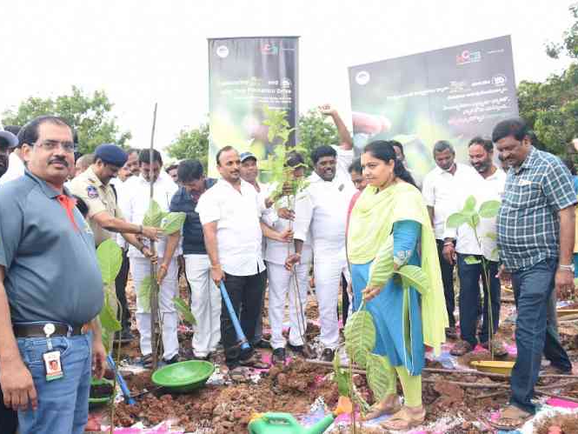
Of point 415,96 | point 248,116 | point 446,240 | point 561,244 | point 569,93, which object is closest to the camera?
point 561,244

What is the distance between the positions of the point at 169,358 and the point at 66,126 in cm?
282

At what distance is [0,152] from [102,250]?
763 mm

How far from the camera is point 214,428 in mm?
3061

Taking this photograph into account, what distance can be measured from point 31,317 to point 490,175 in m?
3.99

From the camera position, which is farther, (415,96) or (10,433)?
(415,96)

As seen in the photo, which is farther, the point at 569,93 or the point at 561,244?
the point at 569,93

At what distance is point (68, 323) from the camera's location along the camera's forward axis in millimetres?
1856

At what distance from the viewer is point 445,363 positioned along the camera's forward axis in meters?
4.13

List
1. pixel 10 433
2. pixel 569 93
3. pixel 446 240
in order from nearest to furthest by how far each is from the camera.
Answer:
pixel 10 433
pixel 446 240
pixel 569 93

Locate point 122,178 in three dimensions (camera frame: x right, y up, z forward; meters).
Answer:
(-2.38, 0.54, 6.77)

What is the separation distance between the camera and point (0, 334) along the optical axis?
5.44ft

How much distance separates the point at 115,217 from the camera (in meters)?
3.78

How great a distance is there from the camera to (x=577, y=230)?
4.62m

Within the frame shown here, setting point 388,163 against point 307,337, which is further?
point 307,337

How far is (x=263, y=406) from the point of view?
11.1 ft

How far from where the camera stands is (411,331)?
117 inches

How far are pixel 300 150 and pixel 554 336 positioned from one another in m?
2.41

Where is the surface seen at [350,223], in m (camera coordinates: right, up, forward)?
(0.42, -0.04, 3.31)

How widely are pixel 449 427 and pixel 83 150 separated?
1996 centimetres

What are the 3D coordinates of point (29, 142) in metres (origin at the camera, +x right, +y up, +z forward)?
(-1.09, 0.31, 1.99)

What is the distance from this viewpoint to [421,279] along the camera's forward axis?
2756 millimetres

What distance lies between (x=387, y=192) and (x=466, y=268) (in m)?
1.77
